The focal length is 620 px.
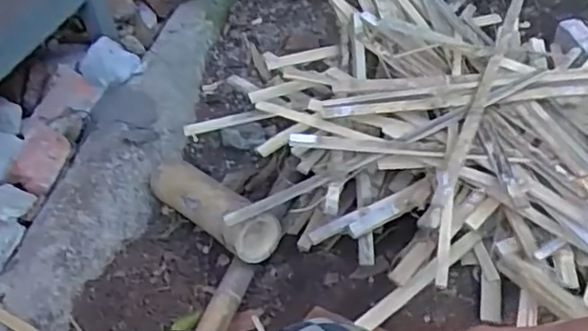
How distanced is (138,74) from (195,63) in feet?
0.456

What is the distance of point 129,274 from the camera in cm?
97.7

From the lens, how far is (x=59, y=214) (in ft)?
3.263

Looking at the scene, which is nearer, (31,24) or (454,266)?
(454,266)

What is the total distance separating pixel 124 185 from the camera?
3.576 feet

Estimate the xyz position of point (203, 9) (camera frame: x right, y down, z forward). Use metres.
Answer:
(-0.216, -0.376, 1.498)

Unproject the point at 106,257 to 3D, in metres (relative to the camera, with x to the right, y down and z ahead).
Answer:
(-0.298, 0.145, 0.989)

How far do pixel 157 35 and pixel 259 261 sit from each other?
69.0 cm

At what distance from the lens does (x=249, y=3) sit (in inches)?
61.69

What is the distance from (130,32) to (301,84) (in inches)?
21.44

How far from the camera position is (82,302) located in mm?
916

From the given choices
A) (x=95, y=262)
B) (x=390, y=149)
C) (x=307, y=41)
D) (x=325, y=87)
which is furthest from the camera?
(x=307, y=41)

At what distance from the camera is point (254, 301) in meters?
0.966

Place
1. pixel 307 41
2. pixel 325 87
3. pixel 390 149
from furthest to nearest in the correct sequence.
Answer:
pixel 307 41 > pixel 325 87 > pixel 390 149

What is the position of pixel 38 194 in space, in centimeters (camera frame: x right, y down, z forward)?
(-43.8, 4.9, 106.9)

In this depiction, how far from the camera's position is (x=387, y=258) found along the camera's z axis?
37.94 inches

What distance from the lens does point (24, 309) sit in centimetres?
87.4

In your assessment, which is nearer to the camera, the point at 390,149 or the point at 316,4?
the point at 390,149

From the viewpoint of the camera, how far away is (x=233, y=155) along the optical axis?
1233 millimetres

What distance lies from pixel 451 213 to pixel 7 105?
910 millimetres

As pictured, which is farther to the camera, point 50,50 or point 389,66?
point 50,50

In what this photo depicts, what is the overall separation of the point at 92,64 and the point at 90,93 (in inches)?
3.51

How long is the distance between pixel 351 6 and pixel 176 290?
0.618 meters
